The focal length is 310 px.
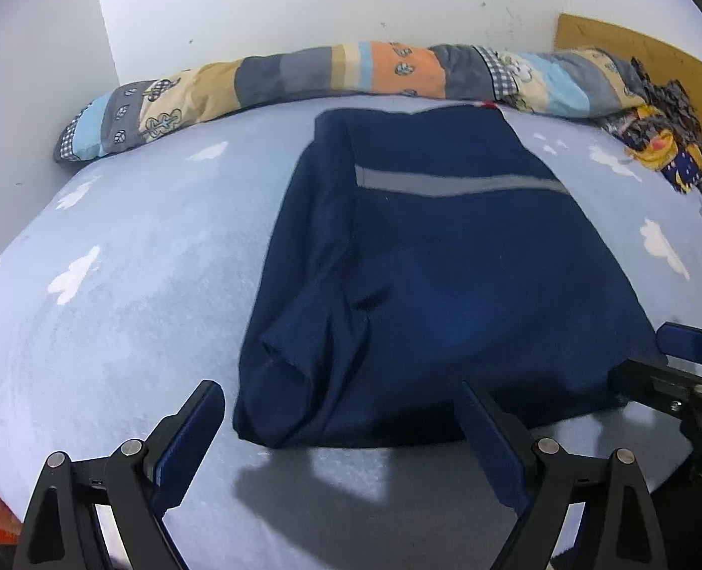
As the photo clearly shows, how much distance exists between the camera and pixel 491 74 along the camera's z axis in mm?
564

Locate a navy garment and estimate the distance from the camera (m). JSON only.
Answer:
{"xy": [434, 255], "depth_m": 0.175}

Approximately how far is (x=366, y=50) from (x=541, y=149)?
46.4cm

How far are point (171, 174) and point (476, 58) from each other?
0.719 meters

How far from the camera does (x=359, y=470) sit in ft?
0.446

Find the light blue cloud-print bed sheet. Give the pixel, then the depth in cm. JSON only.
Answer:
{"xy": [108, 305], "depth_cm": 22.2}

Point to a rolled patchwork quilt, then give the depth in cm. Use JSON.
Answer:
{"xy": [334, 70], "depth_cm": 57.7}

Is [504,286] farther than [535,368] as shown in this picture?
Yes

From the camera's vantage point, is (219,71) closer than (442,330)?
No

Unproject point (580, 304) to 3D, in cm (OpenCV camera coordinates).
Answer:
(12.9, 1.0, 14.0)

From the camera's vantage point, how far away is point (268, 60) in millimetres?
569

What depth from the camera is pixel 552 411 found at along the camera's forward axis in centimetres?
12.1

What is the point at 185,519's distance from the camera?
0.371 feet

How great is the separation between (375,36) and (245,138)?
917mm

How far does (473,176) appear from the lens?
0.742 feet

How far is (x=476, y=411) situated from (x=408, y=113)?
0.981ft

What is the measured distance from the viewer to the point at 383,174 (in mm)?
221

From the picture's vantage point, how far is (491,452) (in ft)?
0.254

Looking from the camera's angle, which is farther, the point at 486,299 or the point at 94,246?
the point at 94,246

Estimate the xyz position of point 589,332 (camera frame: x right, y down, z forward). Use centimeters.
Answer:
(12.6, 2.4, 12.7)

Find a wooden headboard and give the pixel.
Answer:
[635,50]
